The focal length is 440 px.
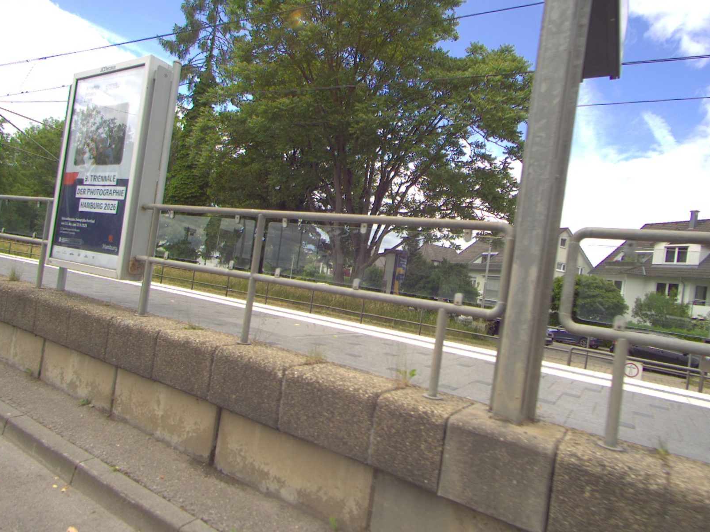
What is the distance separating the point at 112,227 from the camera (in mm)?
3859

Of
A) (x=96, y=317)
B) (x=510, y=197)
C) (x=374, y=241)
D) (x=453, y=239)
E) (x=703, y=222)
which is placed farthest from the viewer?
(x=703, y=222)

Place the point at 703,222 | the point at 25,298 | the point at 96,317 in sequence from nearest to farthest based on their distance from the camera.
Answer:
the point at 96,317, the point at 25,298, the point at 703,222

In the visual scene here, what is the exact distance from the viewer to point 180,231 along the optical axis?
89.0 feet

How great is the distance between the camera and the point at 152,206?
12.2ft

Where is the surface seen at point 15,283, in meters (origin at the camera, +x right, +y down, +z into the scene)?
(-3.66, 0.19, 4.83)

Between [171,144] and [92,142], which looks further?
[92,142]

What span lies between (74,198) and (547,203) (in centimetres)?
417

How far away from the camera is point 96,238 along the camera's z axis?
3980 mm

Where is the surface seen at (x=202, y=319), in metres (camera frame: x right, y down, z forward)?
(-1.40, 0.47, 4.05)

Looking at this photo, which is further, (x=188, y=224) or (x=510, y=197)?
(x=188, y=224)

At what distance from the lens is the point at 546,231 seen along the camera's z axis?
6.52ft

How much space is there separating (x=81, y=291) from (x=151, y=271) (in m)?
1.87

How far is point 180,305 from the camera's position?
4978mm

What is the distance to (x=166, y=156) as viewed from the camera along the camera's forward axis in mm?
3829

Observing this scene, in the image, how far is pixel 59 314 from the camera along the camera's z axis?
3820mm

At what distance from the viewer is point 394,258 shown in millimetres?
27658

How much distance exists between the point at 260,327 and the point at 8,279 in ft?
11.0

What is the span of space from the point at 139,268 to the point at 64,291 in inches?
58.2

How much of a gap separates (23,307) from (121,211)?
141 cm

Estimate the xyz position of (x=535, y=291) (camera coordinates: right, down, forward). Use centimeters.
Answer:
(84, 11, 199)

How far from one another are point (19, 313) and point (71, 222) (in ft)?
3.17

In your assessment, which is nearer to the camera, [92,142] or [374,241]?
[92,142]
